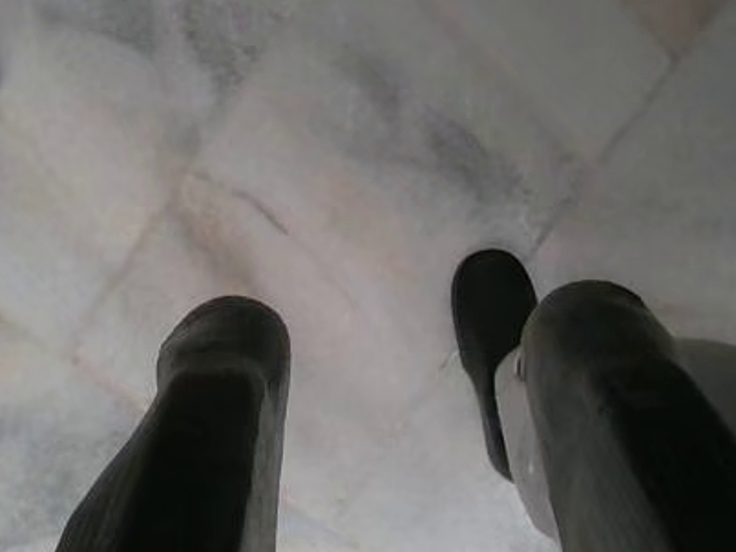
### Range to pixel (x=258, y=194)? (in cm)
About 61.5 cm.

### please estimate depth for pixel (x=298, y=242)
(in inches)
About 24.2 in.

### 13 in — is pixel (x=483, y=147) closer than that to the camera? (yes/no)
No.

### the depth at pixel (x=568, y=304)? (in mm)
About 97 mm.

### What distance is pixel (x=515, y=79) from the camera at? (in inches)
About 23.7 in.

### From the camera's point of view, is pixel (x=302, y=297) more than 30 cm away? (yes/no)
Yes.

